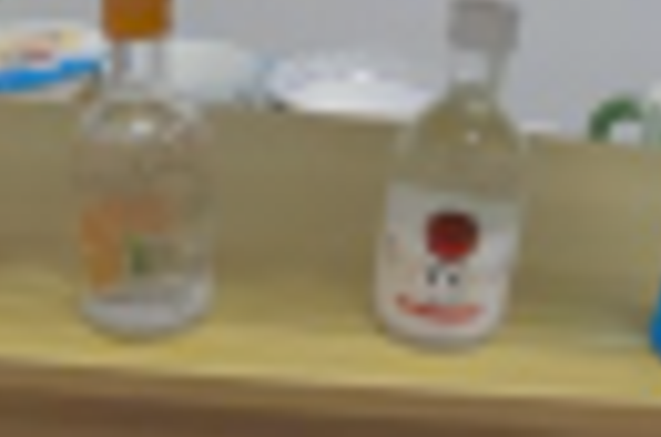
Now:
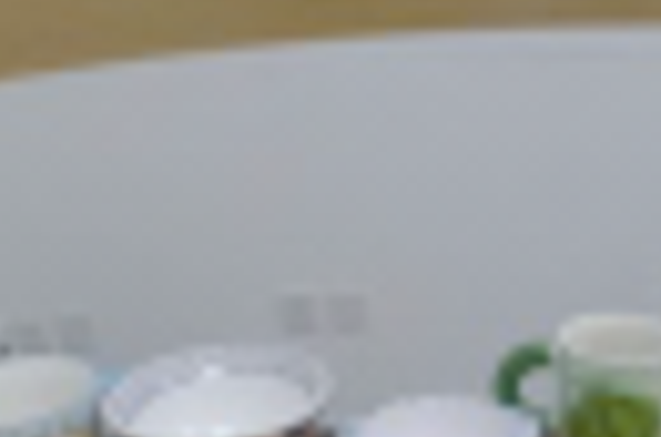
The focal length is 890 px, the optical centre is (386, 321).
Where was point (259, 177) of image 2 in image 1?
out of view
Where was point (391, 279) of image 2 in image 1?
[416, 46]
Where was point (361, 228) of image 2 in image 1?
out of view
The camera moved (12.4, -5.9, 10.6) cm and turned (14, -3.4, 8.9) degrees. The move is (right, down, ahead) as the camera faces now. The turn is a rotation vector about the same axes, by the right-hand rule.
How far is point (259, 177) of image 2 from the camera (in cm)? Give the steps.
Match in image 1: out of view, so can't triangulate
Depth ≈ 193.9 cm
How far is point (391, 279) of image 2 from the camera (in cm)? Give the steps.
Match in image 1: (416, 46)
Lens distortion: too large to triangulate
Depth ≈ 203.0 cm
